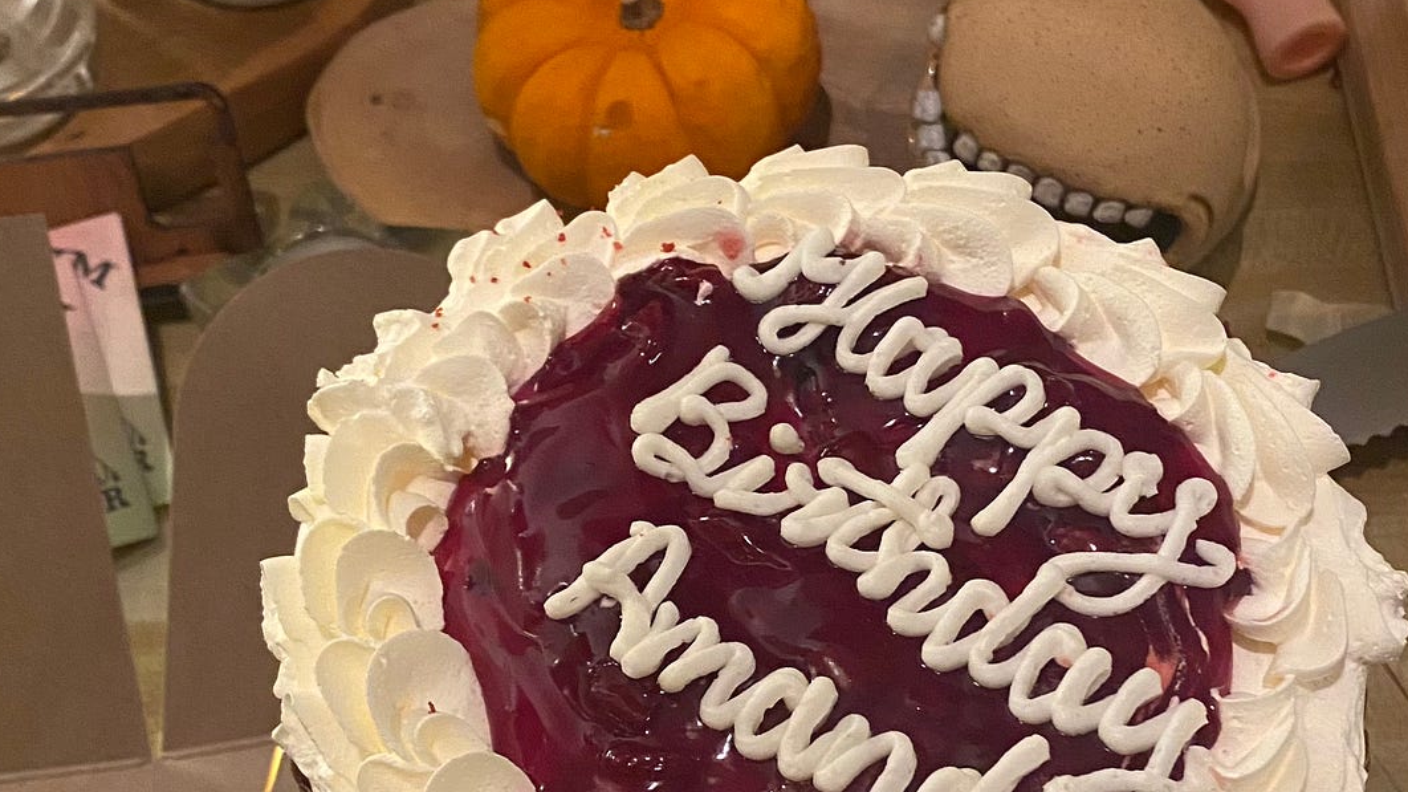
Determine the distance from the birthday cake @ (827,703) to the mini orange pumpkin @ (642,43).
Answer:
A string stretched from the birthday cake @ (827,703) to the mini orange pumpkin @ (642,43) would measure 27.0 centimetres.
